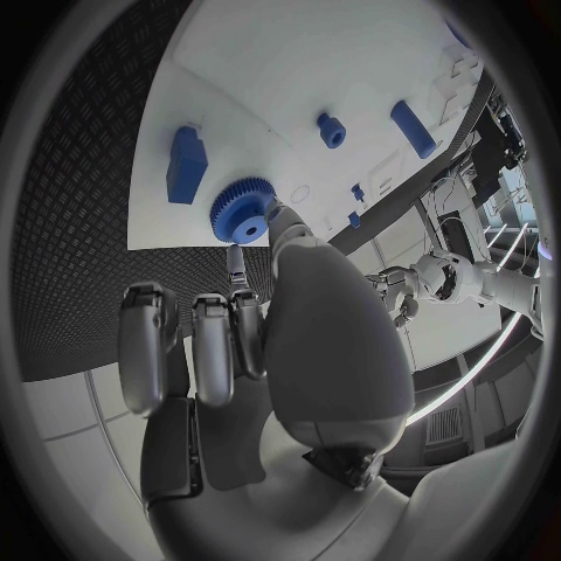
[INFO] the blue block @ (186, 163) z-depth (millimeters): 52
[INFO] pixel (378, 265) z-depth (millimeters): 1334
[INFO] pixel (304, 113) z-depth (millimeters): 79
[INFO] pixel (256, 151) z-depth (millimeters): 93
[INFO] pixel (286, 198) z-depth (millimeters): 162
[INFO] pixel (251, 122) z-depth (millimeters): 73
